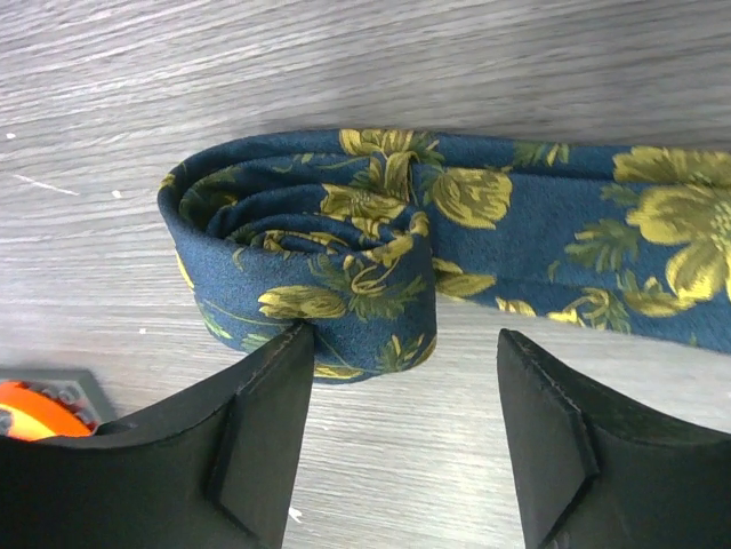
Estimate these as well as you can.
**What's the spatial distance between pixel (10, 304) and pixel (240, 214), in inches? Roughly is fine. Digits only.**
8

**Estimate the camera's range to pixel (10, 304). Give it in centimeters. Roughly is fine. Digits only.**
29

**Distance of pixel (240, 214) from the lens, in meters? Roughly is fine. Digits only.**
0.16

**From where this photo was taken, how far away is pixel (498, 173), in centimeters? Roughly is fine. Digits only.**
14

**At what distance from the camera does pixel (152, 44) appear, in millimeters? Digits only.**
177

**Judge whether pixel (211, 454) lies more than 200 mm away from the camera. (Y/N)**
N.

